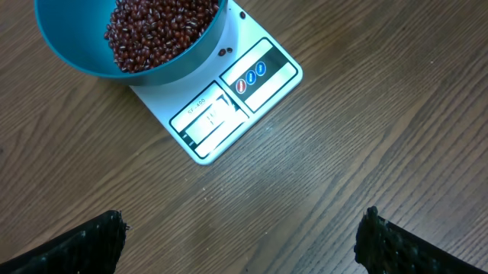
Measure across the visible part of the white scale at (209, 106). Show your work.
True size ≈ 15.1 cm
Opposite edges: (167, 128), (271, 36)
Size in pixels = √((271 − 167)² + (128 − 36)²) = 139 px
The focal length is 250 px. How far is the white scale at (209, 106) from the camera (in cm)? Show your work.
Distance from the camera = focal length × true size / size in pixels = 250 × 15.1 / 139 = 27.2 cm
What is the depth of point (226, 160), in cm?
27.3
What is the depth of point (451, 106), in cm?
26.1
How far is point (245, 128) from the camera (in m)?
0.263
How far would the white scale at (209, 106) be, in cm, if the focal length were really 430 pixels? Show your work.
Distance from the camera = focal length × true size / size in pixels = 430 × 15.1 / 139 = 46.7 cm
